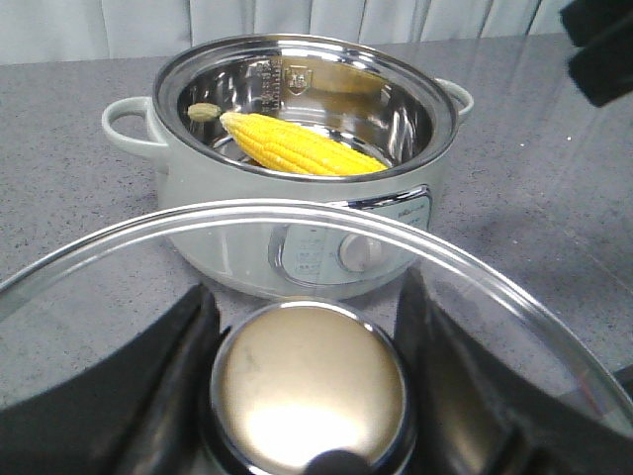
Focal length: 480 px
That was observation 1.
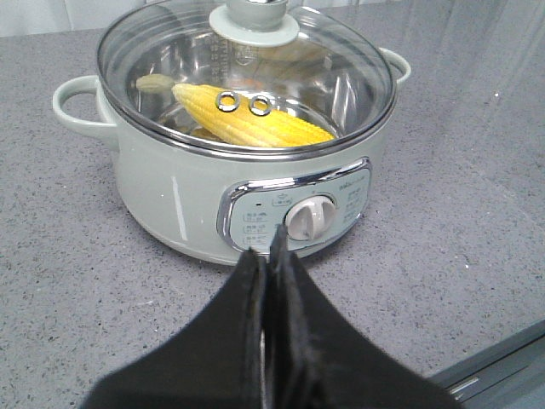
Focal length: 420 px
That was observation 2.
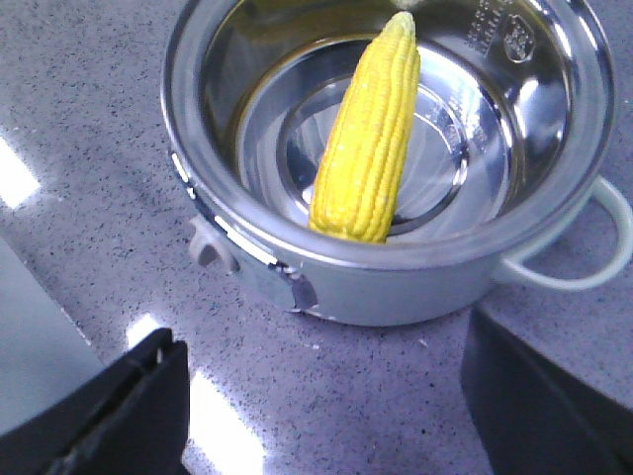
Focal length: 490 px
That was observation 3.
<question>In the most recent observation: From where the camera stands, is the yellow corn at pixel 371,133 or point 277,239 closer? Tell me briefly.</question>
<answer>Point 277,239, by the look of it.</answer>
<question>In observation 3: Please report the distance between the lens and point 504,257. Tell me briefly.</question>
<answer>Looks like 23.1 centimetres.</answer>
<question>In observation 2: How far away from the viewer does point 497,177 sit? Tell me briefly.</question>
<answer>47.7 centimetres from the camera.</answer>
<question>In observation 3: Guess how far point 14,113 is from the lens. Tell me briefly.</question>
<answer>41.7 centimetres, roughly.</answer>
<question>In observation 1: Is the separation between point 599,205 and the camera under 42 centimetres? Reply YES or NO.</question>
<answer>NO</answer>
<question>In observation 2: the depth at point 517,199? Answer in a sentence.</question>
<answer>I'd say 45.2 centimetres.</answer>
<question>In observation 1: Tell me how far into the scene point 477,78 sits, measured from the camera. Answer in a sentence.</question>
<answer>I'd say 78.4 centimetres.</answer>
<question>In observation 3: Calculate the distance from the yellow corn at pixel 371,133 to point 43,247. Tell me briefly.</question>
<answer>Straight line: 26.1 centimetres.</answer>
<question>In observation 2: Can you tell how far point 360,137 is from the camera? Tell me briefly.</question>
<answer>28.7 centimetres or so.</answer>
